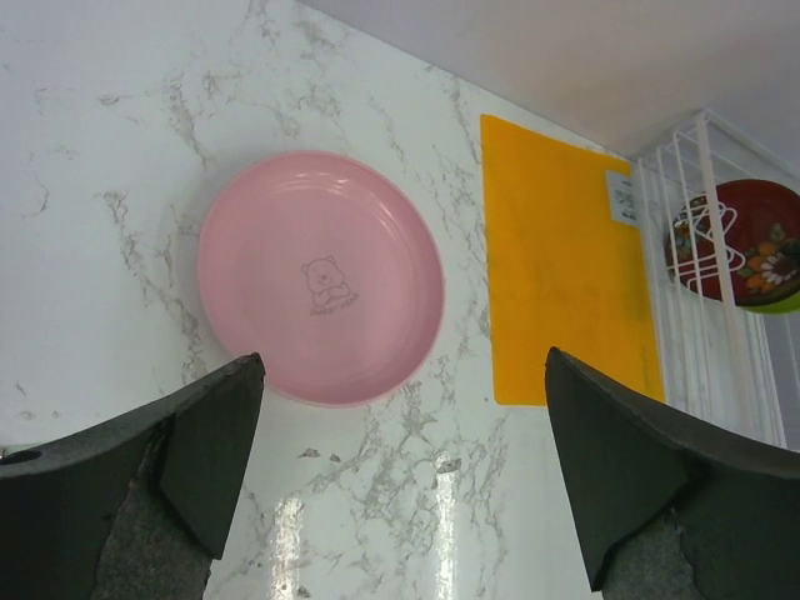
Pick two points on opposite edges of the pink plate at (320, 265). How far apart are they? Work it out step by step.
Real span ≈ 19.6 cm
Opposite edges: (221, 192), (422, 361)
Apparent span = √((422 − 221)² + (361 − 192)²) = 263 px
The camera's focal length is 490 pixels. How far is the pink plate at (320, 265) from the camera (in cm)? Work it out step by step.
Depth = focal length × real span ÷ apparent span = 490 × 19.6 ÷ 263 = 36.5 cm
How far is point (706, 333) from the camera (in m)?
0.660
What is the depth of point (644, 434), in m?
0.086
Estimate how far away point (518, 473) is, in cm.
45.2
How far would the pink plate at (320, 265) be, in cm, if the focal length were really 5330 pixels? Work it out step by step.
Depth = focal length × real span ÷ apparent span = 5330 × 19.6 ÷ 263 = 397.2 cm
